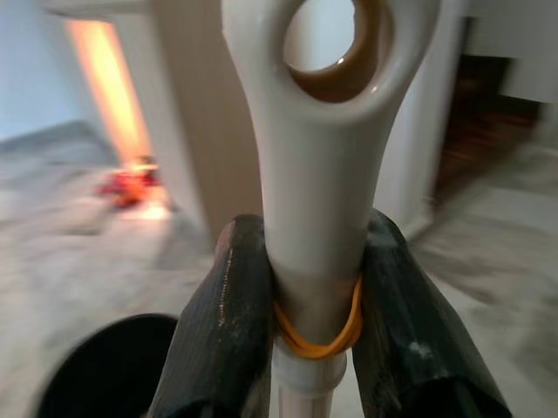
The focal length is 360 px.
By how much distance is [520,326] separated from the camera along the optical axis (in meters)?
0.940

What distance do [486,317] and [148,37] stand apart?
46.47 inches

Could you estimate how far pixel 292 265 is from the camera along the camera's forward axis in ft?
0.230

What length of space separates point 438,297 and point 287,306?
0.125 ft

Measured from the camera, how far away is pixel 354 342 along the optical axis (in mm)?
74

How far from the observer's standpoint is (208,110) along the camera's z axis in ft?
3.360

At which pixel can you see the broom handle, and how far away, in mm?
(317, 209), 62 mm

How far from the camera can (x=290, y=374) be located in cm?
9.1

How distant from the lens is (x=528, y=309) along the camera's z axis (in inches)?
38.38

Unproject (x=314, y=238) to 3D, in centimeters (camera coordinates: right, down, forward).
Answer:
(0.6, 0.5, 6.4)

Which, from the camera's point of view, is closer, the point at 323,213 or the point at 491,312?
the point at 323,213

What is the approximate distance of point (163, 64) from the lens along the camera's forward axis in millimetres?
924

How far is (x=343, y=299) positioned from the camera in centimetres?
7.2

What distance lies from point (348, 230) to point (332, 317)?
21 mm

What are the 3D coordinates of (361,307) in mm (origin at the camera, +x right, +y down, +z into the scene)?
(16, 20, 71)

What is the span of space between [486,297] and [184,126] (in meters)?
0.989

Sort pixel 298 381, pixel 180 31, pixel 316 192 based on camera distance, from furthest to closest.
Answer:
1. pixel 180 31
2. pixel 298 381
3. pixel 316 192

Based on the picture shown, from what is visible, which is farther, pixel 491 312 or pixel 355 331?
pixel 491 312
